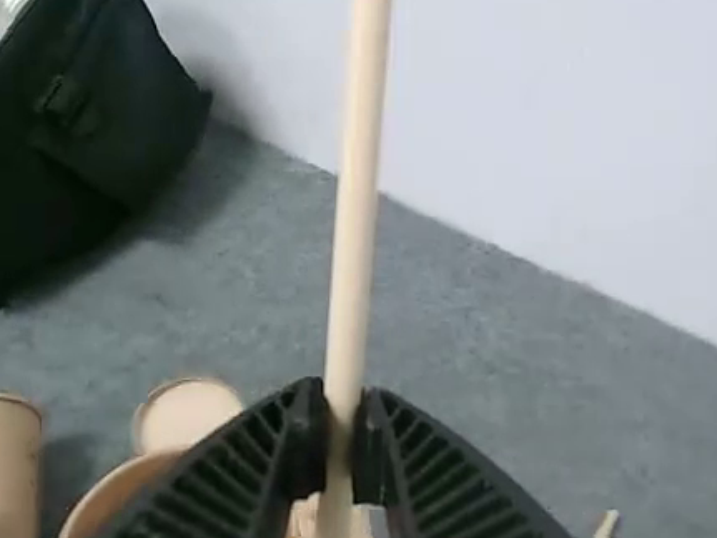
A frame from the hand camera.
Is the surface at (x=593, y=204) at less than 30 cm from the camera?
No.
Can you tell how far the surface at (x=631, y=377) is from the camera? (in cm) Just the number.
51.1
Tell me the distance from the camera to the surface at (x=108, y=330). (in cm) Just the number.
53.1
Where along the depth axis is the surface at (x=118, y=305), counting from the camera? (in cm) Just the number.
54.8
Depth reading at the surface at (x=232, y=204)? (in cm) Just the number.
62.7
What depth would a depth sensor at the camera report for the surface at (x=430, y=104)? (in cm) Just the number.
60.1
